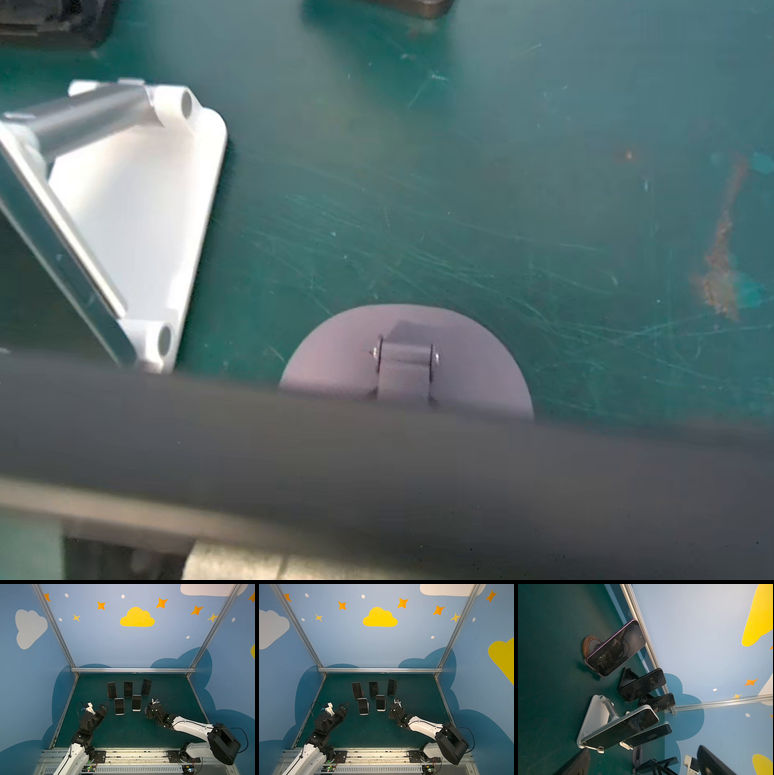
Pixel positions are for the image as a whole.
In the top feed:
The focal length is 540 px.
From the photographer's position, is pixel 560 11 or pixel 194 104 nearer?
pixel 194 104

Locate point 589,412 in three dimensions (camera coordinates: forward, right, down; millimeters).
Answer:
(176, 63, 35)

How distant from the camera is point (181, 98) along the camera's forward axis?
192 mm

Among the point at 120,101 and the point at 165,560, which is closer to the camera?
the point at 165,560

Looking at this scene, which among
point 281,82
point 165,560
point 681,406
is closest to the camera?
point 165,560

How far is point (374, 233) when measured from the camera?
0.649 feet

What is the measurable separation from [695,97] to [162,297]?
8.21 inches

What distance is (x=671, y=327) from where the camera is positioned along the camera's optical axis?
7.22 inches

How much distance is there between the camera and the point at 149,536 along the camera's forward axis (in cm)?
6.3

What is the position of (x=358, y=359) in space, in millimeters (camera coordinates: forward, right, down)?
(182, -10, 21)

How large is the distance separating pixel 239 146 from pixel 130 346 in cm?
9.2

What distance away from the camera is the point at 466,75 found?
21.8cm

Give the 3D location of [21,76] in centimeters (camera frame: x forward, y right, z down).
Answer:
(22.7, -16.3, -8.9)

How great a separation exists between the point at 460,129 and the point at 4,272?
15.8 cm

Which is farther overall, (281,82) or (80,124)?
(281,82)

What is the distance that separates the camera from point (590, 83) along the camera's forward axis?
215 mm

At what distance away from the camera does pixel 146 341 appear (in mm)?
164

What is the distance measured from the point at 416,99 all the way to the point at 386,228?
0.054 m

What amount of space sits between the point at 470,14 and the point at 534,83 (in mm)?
42

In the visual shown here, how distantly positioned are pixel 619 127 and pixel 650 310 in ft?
0.220

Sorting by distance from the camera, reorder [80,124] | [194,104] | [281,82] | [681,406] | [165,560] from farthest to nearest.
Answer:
[281,82] → [194,104] → [681,406] → [80,124] → [165,560]

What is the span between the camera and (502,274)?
0.191 metres

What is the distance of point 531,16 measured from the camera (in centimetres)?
22.6
